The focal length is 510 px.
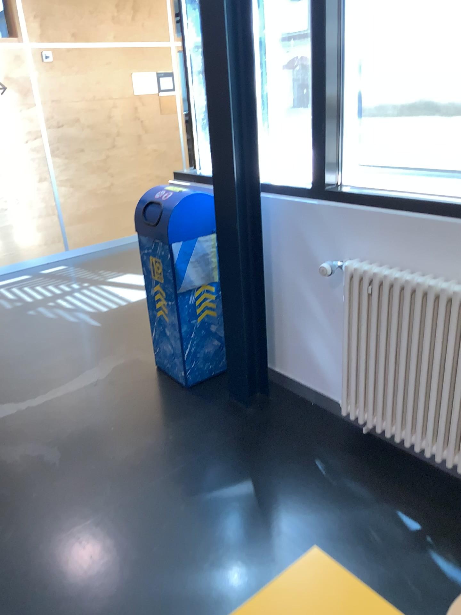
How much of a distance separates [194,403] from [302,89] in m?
1.65

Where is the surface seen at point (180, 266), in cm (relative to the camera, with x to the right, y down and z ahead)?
(-26, -18, 266)

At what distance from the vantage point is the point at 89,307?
166 inches

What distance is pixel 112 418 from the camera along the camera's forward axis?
8.78 ft

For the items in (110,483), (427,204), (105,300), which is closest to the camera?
(427,204)

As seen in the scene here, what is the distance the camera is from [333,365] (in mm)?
2473

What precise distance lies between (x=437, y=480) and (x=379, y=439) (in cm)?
30

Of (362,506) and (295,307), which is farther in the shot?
(295,307)

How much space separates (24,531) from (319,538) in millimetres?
1140

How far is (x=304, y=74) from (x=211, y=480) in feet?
5.73

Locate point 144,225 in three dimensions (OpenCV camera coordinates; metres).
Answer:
(-0.44, -0.39, 2.65)

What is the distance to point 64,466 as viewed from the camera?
2342 millimetres

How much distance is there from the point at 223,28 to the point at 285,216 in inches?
33.6

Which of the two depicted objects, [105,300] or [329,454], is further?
[105,300]

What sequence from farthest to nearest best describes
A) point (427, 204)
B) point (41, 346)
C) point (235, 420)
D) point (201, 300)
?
1. point (41, 346)
2. point (201, 300)
3. point (235, 420)
4. point (427, 204)

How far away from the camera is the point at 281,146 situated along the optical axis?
2.31 m

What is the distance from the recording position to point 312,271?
95.7 inches

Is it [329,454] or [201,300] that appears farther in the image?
[201,300]

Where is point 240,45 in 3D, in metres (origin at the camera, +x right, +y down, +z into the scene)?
(0.04, -1.07, 2.15)

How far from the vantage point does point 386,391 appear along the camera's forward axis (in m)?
2.16

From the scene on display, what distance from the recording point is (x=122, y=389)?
9.66 ft

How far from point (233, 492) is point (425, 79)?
71.2 inches

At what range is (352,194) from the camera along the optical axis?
7.17ft
